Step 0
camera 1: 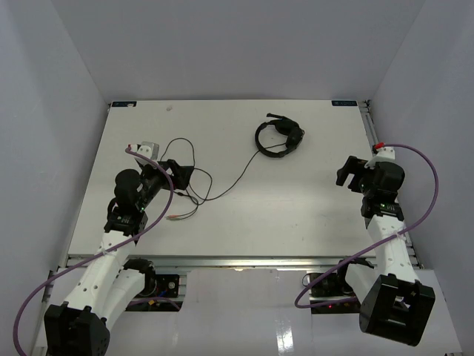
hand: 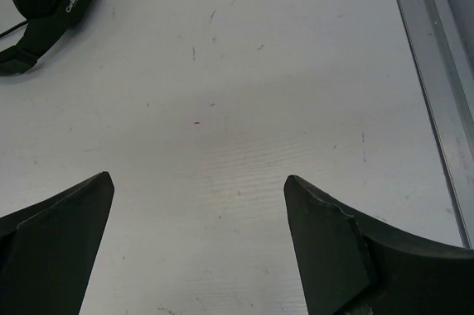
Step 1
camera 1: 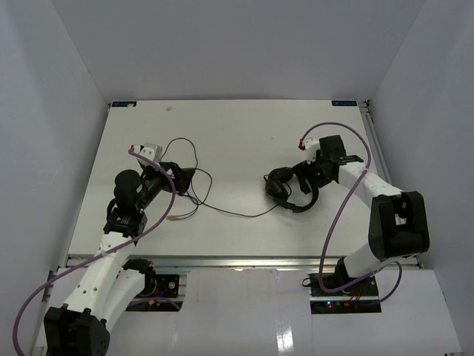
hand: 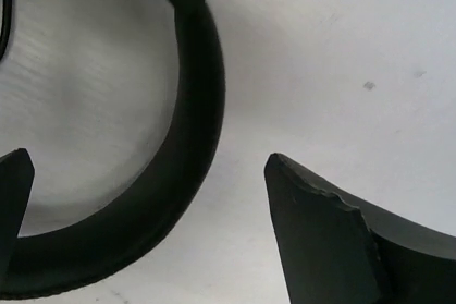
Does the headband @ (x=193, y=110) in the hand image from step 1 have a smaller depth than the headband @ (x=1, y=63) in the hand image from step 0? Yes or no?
Yes

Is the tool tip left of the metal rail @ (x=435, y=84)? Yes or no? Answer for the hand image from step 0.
Yes

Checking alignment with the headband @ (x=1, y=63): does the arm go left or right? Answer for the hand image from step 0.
Left

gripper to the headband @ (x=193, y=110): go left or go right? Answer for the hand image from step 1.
Right

